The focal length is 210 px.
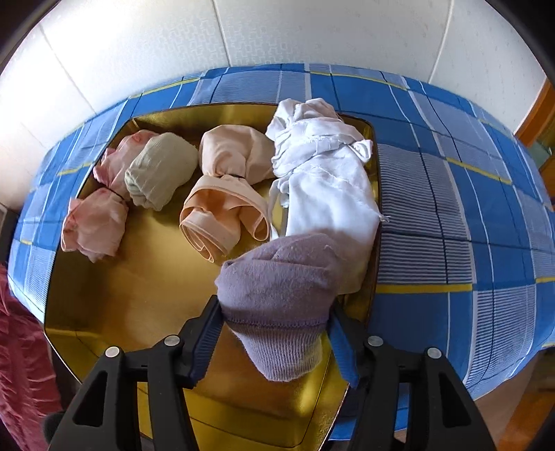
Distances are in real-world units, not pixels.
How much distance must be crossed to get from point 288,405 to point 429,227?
0.646ft

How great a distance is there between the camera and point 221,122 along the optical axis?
0.19 metres

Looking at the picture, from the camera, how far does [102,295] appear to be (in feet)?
0.57

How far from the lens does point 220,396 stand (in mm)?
133

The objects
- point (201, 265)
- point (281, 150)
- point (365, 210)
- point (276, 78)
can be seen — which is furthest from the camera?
point (276, 78)

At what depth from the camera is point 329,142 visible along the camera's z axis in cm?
11.4

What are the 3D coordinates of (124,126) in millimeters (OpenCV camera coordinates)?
(-187, -144, 192)

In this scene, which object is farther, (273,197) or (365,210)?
(273,197)

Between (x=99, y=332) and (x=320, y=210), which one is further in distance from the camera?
(x=99, y=332)

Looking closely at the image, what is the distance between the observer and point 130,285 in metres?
0.17

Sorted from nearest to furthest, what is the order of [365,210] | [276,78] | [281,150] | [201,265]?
[365,210]
[281,150]
[201,265]
[276,78]

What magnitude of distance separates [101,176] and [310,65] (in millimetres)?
348

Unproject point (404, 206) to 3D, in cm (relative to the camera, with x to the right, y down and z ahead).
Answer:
(12.5, -3.2, 17.3)

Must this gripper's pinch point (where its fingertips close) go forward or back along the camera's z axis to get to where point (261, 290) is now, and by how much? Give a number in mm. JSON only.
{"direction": "back", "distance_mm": 38}

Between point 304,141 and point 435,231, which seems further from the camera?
point 435,231

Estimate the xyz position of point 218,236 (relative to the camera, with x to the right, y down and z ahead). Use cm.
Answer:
(-3.8, -0.3, 14.7)

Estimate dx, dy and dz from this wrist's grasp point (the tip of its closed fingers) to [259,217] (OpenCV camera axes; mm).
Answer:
(-10, -53, 25)

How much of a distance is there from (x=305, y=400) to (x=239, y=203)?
155mm

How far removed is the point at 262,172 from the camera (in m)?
0.18

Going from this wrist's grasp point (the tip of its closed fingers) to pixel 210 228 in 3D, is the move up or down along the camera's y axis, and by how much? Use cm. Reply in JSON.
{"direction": "up", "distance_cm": 4.5}

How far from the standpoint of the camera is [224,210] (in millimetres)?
148

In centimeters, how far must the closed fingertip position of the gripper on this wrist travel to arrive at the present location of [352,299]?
5.1

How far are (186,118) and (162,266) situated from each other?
0.16 m

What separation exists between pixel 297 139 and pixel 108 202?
0.19m

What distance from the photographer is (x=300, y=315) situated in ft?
0.30

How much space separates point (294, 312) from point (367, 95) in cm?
30.6

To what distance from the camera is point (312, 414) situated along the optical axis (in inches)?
4.73
